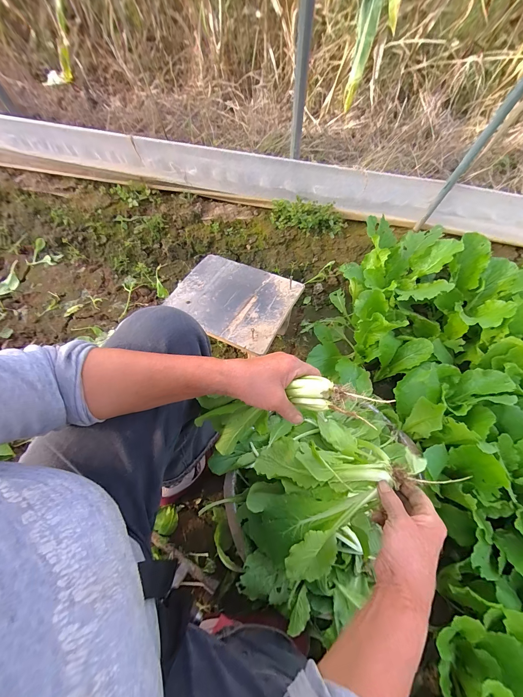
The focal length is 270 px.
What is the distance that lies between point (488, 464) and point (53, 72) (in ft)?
7.087

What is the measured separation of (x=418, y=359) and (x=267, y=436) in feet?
1.348

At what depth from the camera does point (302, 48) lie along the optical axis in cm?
67.5

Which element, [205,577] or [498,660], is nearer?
[498,660]

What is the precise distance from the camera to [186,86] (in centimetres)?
166.8

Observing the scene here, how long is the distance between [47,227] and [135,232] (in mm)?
302

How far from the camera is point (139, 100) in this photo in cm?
133.9

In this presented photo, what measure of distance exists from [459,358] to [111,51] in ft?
6.546

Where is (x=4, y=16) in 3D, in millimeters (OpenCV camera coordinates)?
(-1114, -1439, 1191)

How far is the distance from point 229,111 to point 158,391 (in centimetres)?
183.8

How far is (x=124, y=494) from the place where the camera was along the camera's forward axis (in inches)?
15.40

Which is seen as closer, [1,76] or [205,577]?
[205,577]

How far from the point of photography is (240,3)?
145.8 cm

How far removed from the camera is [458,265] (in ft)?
2.289

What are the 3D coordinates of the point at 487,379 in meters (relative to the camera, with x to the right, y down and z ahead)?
(0.485, 0.066, 0.589)

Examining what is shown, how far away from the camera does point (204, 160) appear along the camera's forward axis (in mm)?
817

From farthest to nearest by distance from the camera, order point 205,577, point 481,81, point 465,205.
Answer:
1. point 481,81
2. point 465,205
3. point 205,577

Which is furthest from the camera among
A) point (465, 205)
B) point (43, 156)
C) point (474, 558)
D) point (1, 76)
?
point (1, 76)

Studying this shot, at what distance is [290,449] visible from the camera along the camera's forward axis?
488 millimetres

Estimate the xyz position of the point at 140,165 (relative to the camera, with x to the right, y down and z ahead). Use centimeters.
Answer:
(-37.8, -57.1, 85.5)

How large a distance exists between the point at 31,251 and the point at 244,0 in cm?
172.5

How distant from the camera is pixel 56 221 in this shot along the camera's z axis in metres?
0.957

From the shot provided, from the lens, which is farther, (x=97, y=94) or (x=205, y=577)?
(x=97, y=94)
